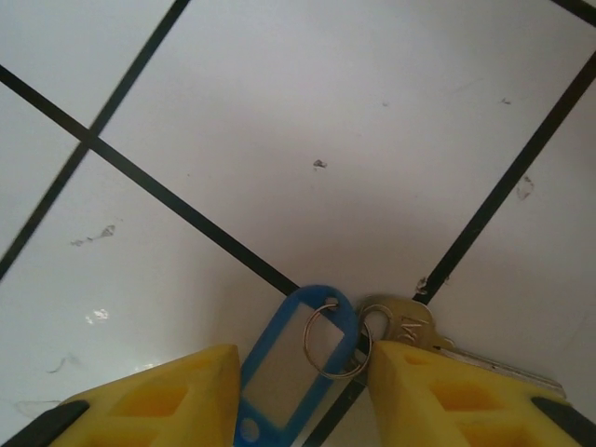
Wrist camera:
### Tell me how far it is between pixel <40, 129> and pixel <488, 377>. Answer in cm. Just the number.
13.0

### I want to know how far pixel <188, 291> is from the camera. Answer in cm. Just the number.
10.0

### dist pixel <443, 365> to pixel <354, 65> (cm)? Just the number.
7.5

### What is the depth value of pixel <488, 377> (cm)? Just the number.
7.0

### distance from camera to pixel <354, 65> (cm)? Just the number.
9.6

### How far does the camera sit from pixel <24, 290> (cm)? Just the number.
10.5

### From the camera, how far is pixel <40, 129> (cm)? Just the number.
10.5

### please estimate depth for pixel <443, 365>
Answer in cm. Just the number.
7.5

